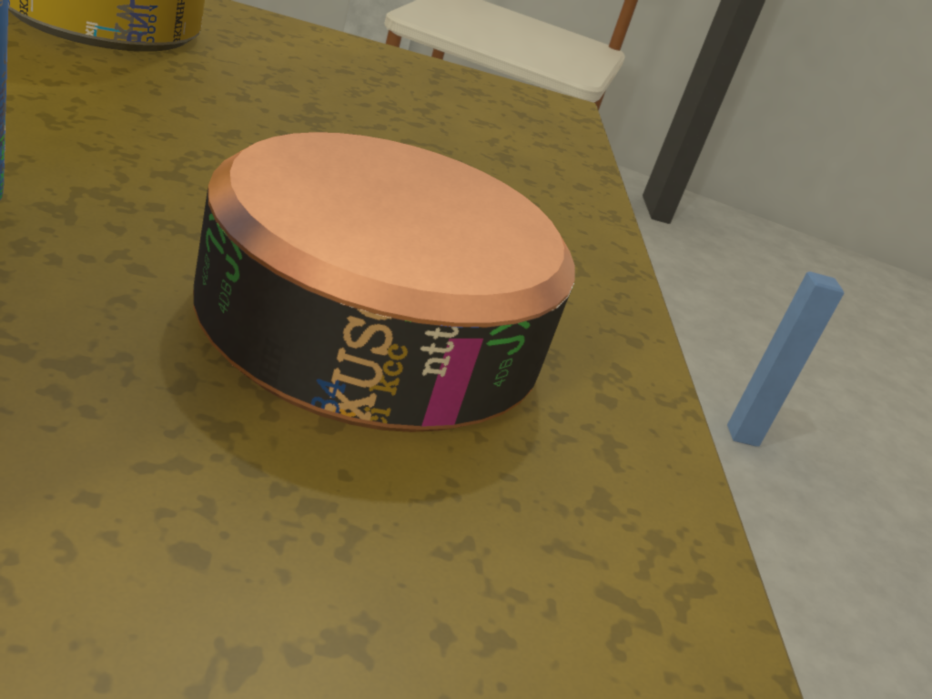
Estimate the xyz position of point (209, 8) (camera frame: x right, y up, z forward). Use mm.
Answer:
(-113, 150, 423)

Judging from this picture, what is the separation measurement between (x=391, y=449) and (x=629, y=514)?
52 millimetres

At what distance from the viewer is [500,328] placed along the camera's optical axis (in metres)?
0.194

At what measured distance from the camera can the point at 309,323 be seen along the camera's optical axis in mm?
187

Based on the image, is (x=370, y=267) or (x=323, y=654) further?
(x=370, y=267)

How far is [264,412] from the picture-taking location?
198mm

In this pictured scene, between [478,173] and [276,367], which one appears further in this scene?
[478,173]

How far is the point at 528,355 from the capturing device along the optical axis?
0.680 ft

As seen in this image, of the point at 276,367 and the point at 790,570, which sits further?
the point at 790,570

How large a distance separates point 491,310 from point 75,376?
0.084 metres

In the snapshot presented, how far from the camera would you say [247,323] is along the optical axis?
7.68 inches

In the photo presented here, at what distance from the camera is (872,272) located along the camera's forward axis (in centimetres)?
274.2

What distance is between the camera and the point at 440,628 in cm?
16.3

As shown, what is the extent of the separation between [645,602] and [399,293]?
0.075 meters

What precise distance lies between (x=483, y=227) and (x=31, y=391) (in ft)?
0.331

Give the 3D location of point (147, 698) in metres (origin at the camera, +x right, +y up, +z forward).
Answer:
(-0.045, -0.050, 0.137)

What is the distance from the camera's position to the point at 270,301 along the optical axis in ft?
0.620
